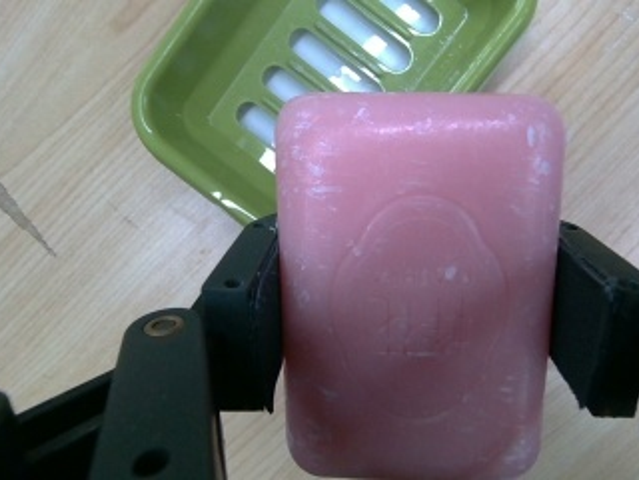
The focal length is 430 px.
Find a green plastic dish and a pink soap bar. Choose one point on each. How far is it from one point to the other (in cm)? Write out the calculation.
Green plastic dish: pixel (246, 49), depth: about 16.7 cm
Pink soap bar: pixel (420, 175), depth: about 7.6 cm
Difference in the image plane: about 8.4 cm
Depth difference = 16.7 - 7.6 = 9.1 cm
Straight-line distance = sqrt(difference in the image plane^2 + depth difference^2) = sqrt(8.4^2 + 9.1^2) = 12.4 cm
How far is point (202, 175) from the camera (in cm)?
14.5
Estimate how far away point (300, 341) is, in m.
0.086
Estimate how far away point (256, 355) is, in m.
0.075
